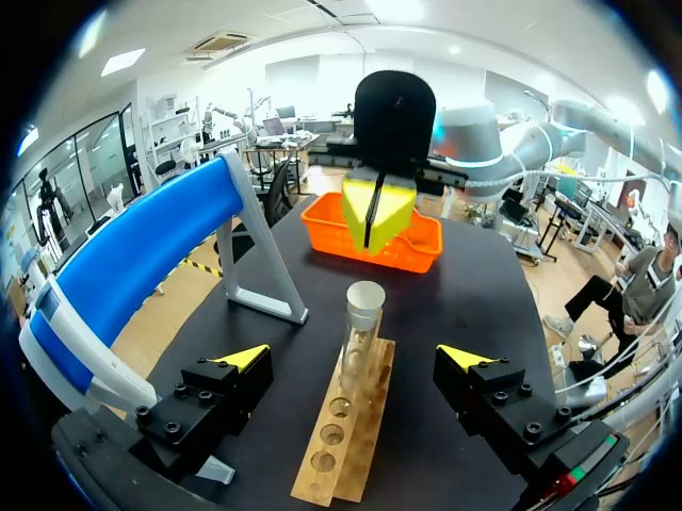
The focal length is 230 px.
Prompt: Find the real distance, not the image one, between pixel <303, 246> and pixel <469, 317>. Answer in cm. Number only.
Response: 39

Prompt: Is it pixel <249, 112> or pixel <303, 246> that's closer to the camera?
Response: pixel <303, 246>

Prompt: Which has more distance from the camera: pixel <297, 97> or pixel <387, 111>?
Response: pixel <297, 97>

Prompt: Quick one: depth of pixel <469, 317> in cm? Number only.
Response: 37

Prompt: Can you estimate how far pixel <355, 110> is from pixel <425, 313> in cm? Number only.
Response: 34

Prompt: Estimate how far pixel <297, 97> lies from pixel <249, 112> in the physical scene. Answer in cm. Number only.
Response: 296

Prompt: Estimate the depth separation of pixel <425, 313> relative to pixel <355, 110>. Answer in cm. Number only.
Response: 23

